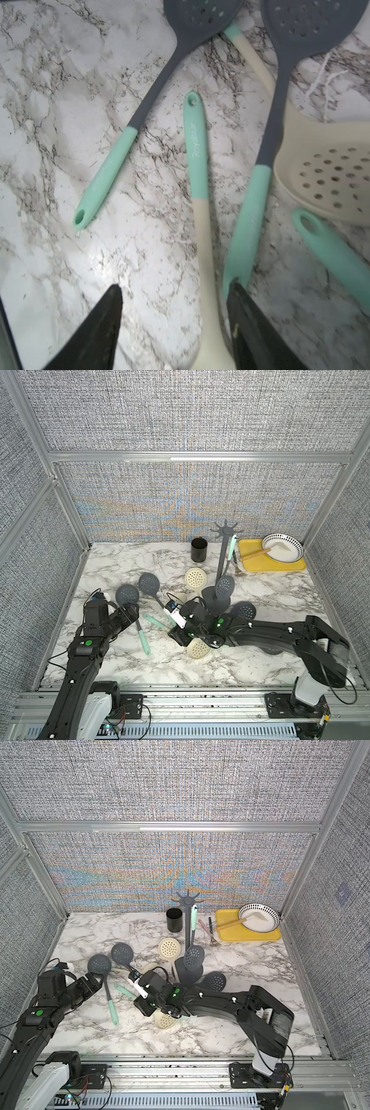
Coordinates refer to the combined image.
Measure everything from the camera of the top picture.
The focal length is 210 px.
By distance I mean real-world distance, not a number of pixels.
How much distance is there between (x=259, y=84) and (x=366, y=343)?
0.222m

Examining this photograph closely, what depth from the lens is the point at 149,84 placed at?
236 mm

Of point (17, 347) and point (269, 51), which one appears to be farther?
point (269, 51)

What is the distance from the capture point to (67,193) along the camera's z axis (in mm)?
212

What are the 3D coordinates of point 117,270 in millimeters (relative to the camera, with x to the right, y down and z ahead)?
(-63, 73, 188)

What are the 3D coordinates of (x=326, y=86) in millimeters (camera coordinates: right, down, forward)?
(143, -93, 214)

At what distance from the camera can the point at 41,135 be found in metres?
0.233

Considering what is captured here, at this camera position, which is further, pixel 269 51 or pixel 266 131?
pixel 269 51

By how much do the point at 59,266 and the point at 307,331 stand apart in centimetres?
21.8

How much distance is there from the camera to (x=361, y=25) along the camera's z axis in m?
0.228

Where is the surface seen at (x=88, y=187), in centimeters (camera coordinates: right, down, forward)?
(-9.7, 0.2, 20.1)

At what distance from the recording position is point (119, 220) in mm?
200

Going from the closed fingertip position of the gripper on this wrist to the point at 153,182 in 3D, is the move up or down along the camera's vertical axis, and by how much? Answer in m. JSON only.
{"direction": "up", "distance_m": 0.051}

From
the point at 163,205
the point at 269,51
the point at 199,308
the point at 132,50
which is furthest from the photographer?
the point at 132,50

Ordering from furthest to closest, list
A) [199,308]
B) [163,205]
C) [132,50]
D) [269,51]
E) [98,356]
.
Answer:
1. [132,50]
2. [269,51]
3. [163,205]
4. [199,308]
5. [98,356]

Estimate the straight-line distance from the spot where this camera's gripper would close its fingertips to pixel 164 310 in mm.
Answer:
96

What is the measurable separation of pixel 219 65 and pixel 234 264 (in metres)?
0.195

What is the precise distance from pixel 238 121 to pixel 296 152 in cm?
6.0

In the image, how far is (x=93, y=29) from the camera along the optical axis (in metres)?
0.268

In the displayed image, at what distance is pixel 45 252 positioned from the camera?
0.199 metres

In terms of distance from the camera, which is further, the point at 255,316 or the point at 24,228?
the point at 24,228

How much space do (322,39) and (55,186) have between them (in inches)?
12.24

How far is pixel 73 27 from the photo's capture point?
27.3cm

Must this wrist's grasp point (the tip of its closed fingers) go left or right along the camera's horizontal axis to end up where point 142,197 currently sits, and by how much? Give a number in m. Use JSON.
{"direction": "left", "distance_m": 0.039}

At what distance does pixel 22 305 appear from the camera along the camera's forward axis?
0.188m

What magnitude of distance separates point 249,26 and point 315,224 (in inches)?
8.50

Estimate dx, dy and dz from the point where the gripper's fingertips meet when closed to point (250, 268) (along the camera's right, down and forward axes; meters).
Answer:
(0.053, 0.011, 0.065)
